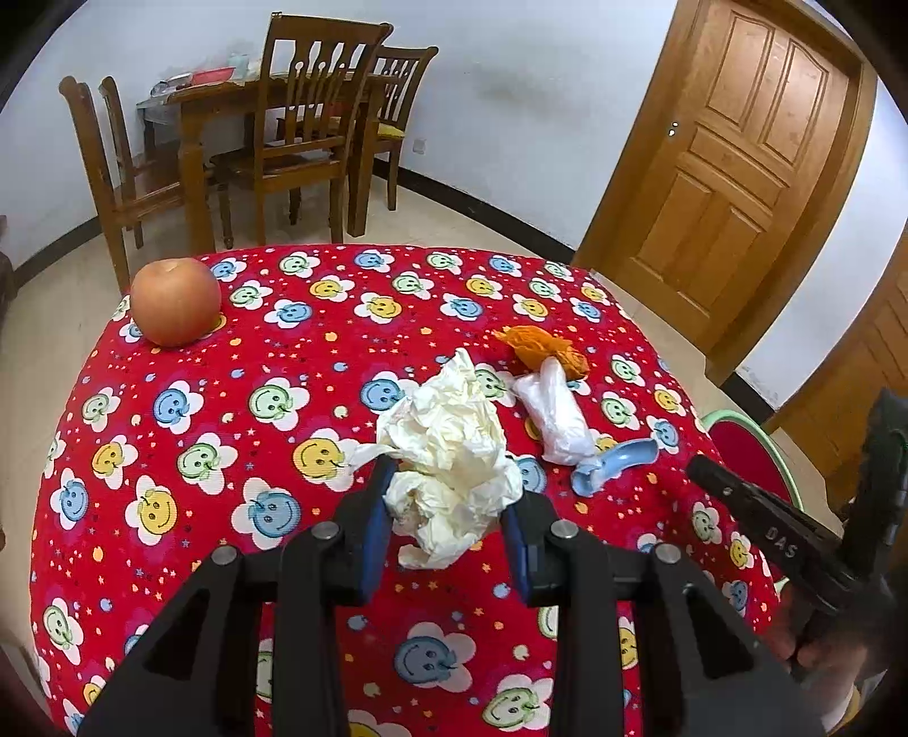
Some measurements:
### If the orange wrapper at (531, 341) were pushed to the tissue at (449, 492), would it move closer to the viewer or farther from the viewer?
Closer

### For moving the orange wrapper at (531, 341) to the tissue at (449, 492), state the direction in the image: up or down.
Down

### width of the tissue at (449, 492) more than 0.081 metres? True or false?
False

